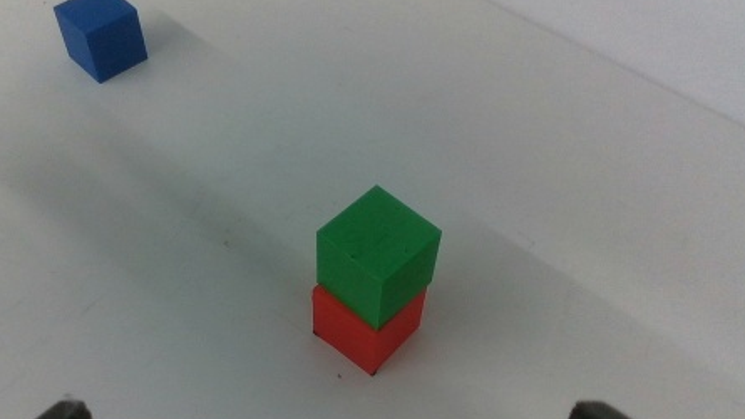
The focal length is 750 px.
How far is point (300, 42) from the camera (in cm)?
67.5
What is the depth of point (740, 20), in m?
0.552
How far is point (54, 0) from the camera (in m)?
0.721
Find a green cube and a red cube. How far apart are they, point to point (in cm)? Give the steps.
Green cube: at (377, 252), depth ≈ 40.6 cm
Red cube: at (364, 331), depth ≈ 44.7 cm
Gap in the image plane ≈ 4.6 cm
Depth gap = 44.7 − 40.6 = 4.1 cm
Total distance = √(gap in the image plane² + depth gap²) = √(4.6² + 4.1²) = 6.2 cm
